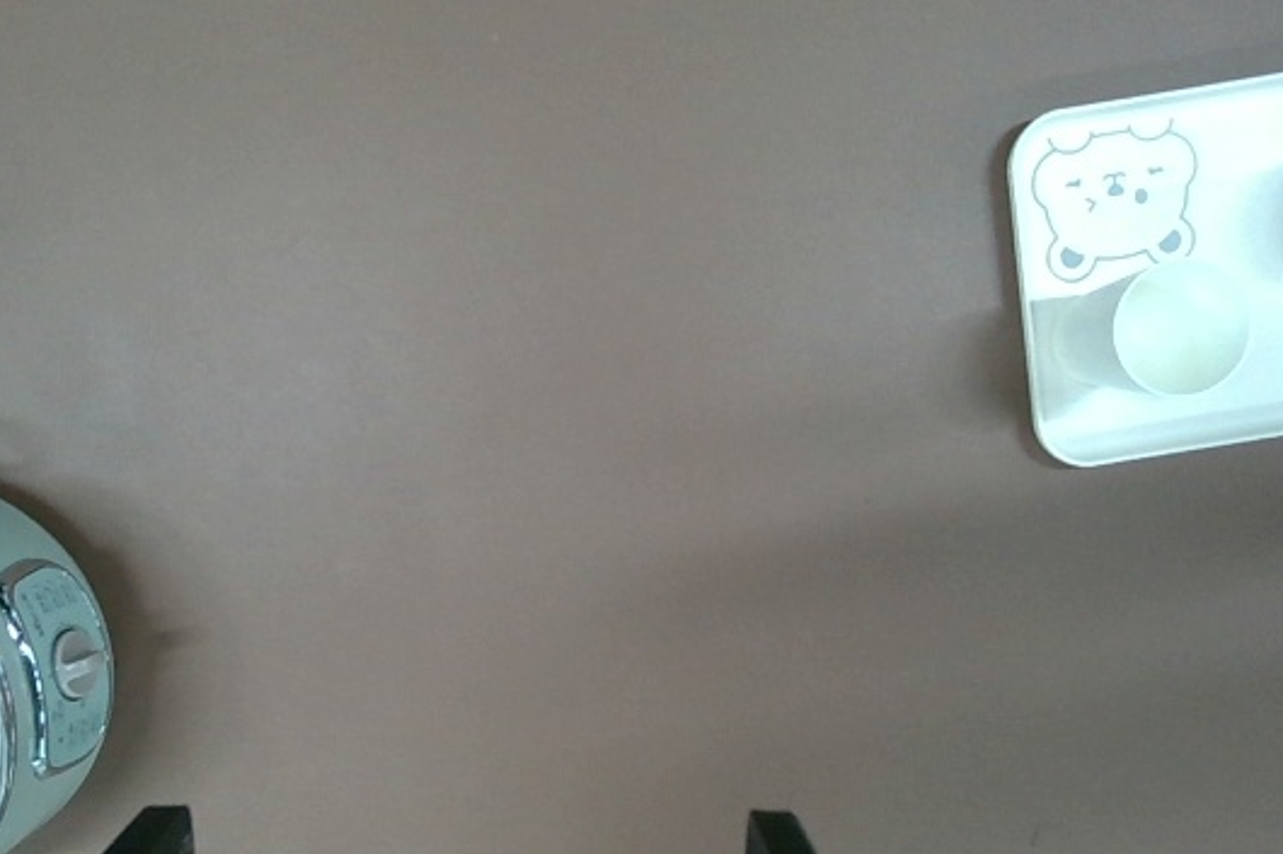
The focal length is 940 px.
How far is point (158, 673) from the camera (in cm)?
61.9
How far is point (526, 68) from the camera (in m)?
0.579
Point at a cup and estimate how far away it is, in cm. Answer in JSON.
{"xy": [1163, 332], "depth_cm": 51.6}
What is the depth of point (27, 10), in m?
0.577
